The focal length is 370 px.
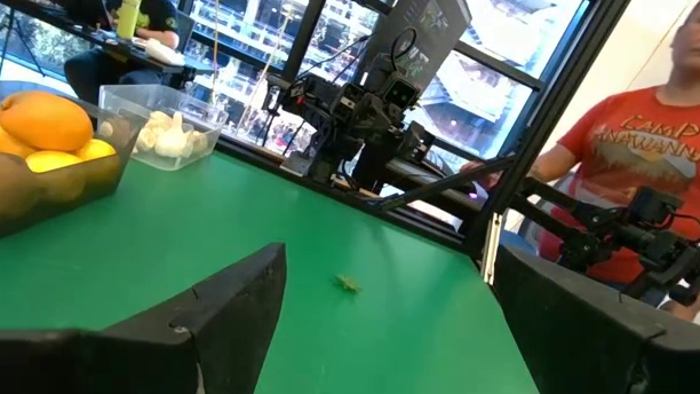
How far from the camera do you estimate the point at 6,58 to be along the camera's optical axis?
2587 mm

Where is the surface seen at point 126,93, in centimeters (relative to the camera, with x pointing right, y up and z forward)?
(-35.7, 16.5, 59.1)

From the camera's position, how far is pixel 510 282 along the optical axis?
96mm

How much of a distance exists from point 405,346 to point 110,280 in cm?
29.7

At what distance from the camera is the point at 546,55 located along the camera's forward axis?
3243mm

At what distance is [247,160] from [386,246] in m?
0.32

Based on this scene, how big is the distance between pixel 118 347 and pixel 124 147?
0.47 meters

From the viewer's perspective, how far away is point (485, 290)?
64.9 centimetres

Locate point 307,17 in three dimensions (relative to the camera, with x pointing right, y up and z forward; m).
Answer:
(-0.125, 0.522, 1.080)

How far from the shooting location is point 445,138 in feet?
11.32

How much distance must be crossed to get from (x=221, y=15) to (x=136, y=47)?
1394mm

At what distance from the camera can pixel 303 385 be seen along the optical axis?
30.1 cm

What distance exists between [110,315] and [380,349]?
9.72 inches

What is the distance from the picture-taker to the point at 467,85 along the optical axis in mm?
3312

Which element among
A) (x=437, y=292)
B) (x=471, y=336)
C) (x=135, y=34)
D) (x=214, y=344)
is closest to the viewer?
(x=214, y=344)

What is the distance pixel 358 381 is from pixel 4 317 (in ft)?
0.88

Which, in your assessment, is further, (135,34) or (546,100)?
(135,34)

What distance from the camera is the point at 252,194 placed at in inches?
23.72

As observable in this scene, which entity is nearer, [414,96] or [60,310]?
[60,310]

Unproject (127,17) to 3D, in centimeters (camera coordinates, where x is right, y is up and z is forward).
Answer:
(-116.0, 93.4, 192.8)

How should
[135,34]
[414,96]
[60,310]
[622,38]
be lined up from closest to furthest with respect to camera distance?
[60,310], [414,96], [135,34], [622,38]

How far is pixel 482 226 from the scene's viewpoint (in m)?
0.77
